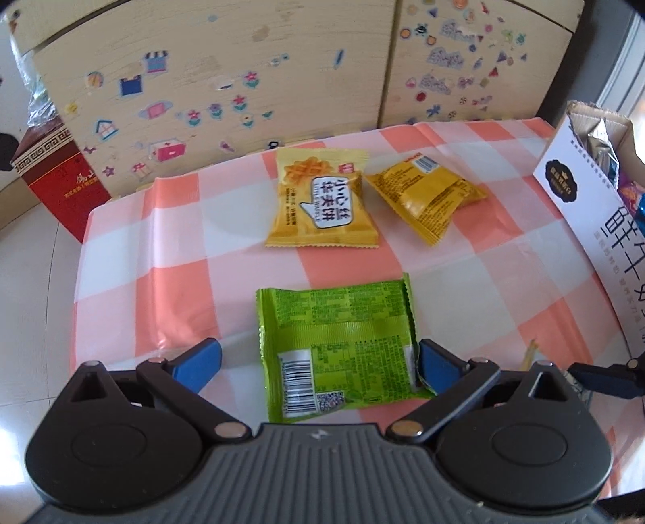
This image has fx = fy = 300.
Measured from the camera, the white label located at 322,206 is 18.5 centimetres away.
The range from the camera to the stickered wooden cabinet located at 282,81 is 19.3 centimetres.
The point at 421,40 sits 18.5 centimetres from the camera.
In this image, the depth of the green snack packet located at 338,347 is roughly 14.5 centimetres.
Between the point at 496,132 and the point at 123,277, the one lying at greater depth is the point at 496,132.
